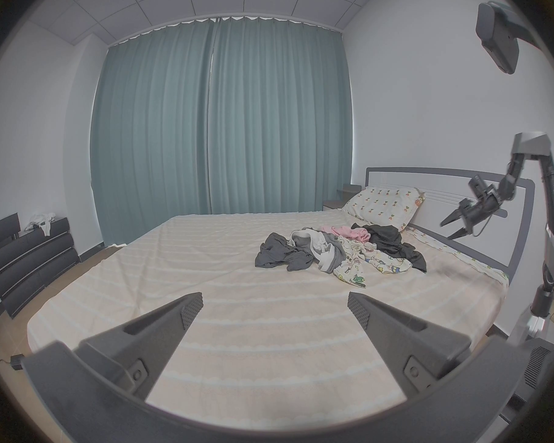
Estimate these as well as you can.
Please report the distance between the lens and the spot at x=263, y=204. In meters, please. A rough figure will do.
1.69 meters.
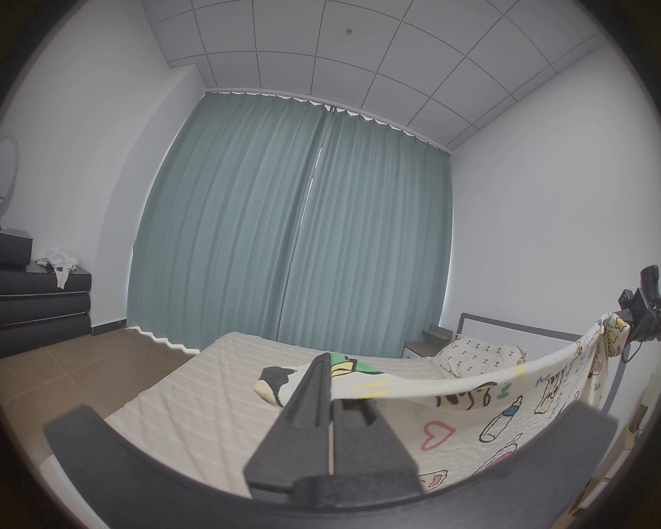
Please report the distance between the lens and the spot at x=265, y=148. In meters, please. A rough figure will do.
1.50 meters.
